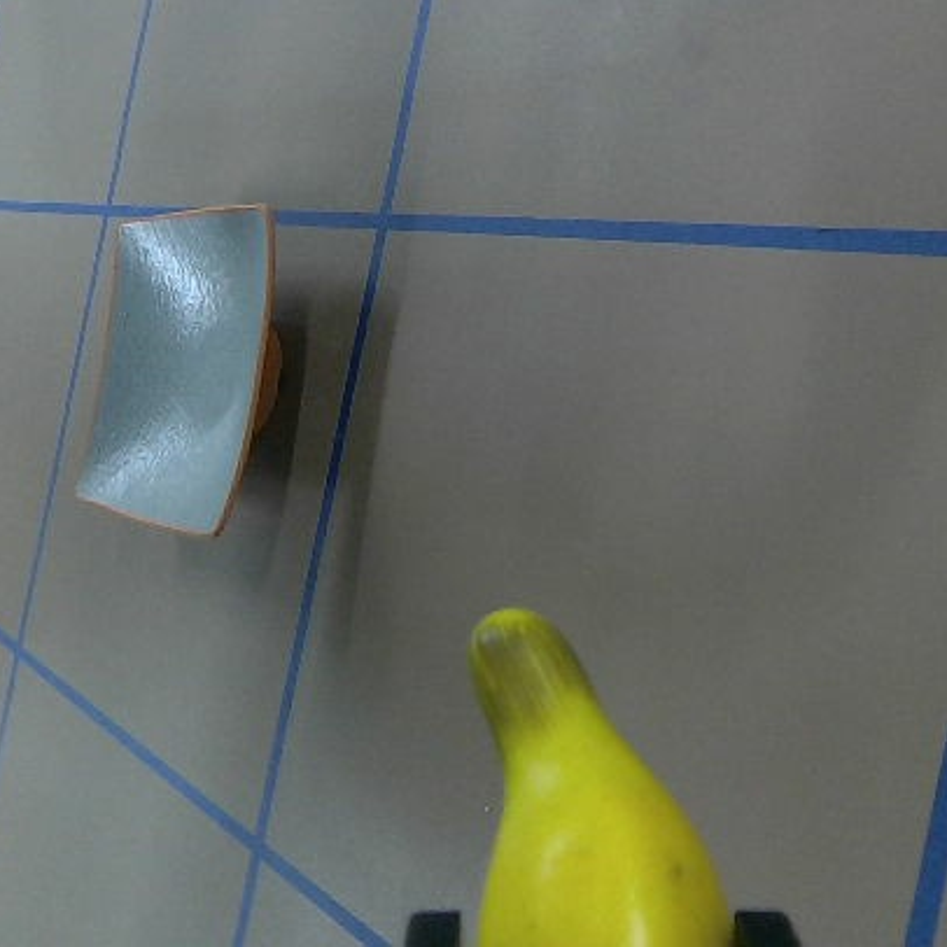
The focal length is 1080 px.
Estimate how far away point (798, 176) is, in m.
0.470
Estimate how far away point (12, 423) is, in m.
1.049
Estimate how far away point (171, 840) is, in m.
0.750
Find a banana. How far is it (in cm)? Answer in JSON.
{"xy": [600, 854], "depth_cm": 15.0}
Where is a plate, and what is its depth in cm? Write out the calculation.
Pixel: (190, 374)
Edges: (162, 525), (213, 207)
Size in pixels = √((213 - 162)² + (525 - 207)²) = 322 px
Actual size ≈ 21.2 cm
Distance = focal length × actual size / size in pixels = 1080 × 21.2 / 322 = 71.1 cm
